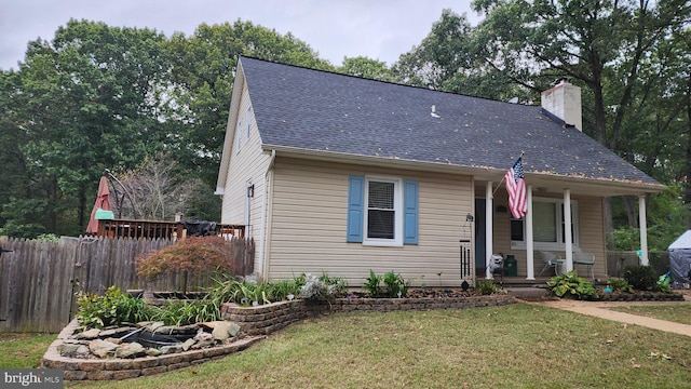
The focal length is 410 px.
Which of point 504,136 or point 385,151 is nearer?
point 385,151

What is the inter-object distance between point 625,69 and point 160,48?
89.6ft

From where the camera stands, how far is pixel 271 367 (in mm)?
4418

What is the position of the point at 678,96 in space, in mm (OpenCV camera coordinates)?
(17495, -5132, 21516)

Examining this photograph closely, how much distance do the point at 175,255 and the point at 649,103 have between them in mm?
25030

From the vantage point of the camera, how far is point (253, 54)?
27797 millimetres

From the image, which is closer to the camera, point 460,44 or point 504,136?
point 504,136

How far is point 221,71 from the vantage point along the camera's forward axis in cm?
2694

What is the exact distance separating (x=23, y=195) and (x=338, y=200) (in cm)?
2716

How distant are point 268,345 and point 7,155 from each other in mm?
28967

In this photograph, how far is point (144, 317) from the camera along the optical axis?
235 inches

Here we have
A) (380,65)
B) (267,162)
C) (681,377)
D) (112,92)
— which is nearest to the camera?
(681,377)

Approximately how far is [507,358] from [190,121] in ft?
82.2

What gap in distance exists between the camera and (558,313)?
7.25m

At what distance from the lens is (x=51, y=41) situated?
26.0 m

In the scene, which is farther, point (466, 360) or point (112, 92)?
point (112, 92)

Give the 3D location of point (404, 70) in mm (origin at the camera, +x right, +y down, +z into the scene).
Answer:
(4006, -8417, 27891)

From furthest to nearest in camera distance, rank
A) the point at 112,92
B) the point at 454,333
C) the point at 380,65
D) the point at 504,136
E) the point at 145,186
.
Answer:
the point at 380,65 → the point at 112,92 → the point at 145,186 → the point at 504,136 → the point at 454,333

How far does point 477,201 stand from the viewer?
11.0m

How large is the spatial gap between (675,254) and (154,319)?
17130mm

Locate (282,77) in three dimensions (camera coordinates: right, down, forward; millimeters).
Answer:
(-1762, -3269, 11430)

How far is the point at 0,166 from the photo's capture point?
2536 centimetres

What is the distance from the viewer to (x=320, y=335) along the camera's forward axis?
18.5 feet
